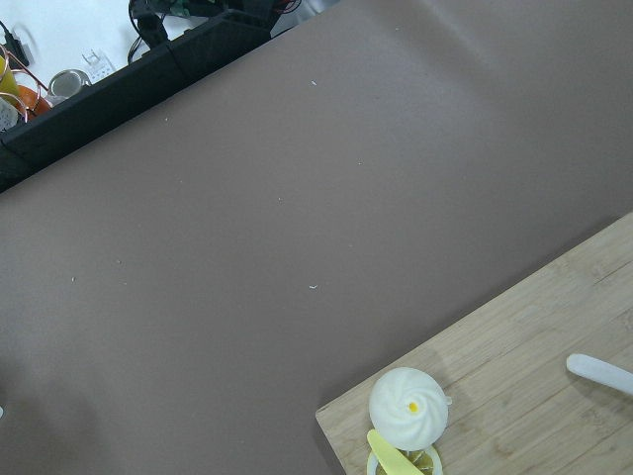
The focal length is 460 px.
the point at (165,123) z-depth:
19.3 inches
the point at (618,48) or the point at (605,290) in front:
The point at (605,290)
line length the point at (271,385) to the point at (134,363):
5.0 inches
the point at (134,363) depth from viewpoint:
16.3 inches
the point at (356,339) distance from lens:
15.9 inches
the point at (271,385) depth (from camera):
15.7 inches
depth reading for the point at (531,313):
15.1 inches
